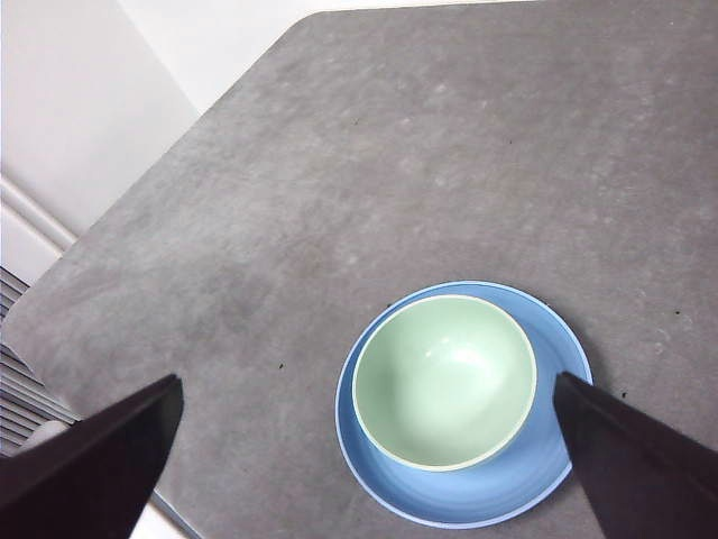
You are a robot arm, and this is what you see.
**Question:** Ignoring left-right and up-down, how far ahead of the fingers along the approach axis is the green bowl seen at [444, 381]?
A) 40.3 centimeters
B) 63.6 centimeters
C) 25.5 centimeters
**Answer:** C

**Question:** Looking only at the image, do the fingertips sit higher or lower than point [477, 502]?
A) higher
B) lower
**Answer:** A

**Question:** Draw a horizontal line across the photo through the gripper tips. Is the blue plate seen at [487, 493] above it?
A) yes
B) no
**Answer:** B

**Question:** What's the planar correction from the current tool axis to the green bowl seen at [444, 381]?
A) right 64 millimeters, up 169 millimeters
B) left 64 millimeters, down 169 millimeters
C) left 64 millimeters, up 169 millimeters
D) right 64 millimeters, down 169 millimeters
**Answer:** D

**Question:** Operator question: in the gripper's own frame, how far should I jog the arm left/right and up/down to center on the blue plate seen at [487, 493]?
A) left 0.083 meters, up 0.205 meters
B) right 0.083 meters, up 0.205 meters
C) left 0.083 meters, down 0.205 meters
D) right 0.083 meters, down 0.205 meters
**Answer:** D

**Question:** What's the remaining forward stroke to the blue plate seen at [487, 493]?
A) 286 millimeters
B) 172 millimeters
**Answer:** B

